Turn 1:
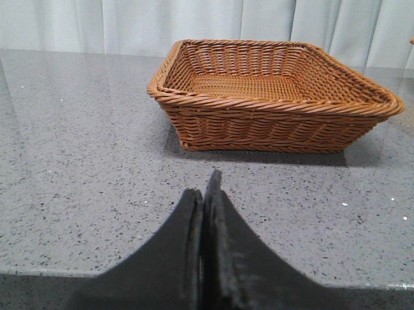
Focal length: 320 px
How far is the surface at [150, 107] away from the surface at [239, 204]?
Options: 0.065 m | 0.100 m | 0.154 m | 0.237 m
0.237 m
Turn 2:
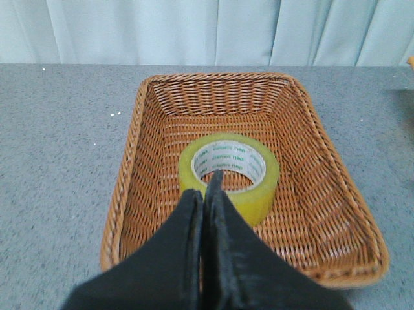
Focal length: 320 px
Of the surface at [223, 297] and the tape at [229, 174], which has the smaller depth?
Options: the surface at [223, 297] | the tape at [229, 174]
the surface at [223, 297]
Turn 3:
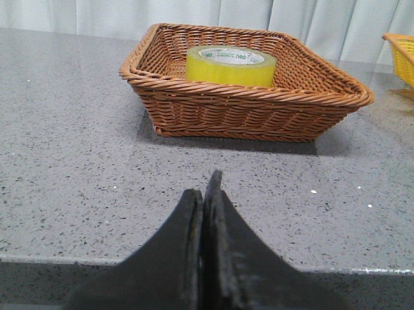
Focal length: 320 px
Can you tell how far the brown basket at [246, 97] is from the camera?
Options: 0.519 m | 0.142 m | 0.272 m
0.272 m
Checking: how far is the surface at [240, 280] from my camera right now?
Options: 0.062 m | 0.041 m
0.062 m
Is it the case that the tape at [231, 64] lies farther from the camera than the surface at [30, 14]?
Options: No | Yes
No
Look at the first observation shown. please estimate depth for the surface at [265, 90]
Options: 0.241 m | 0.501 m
0.501 m
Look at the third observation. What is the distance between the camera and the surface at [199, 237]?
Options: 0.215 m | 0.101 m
0.101 m
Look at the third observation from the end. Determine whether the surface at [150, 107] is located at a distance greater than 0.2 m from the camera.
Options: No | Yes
Yes
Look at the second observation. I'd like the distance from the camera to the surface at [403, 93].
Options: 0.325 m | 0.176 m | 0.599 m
0.599 m
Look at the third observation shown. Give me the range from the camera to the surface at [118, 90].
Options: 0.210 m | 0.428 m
0.428 m
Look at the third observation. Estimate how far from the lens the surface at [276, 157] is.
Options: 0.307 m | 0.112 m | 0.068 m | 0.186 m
0.307 m
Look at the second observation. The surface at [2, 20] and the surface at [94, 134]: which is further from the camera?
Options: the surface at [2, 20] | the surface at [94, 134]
the surface at [2, 20]
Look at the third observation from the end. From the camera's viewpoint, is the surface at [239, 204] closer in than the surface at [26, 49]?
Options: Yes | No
Yes
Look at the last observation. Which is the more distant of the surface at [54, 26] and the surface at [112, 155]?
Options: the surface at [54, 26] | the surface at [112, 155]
the surface at [54, 26]
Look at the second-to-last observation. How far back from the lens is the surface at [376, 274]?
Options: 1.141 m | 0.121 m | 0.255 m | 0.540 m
0.255 m
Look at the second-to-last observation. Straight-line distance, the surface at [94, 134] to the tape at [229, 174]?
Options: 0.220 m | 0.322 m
0.220 m
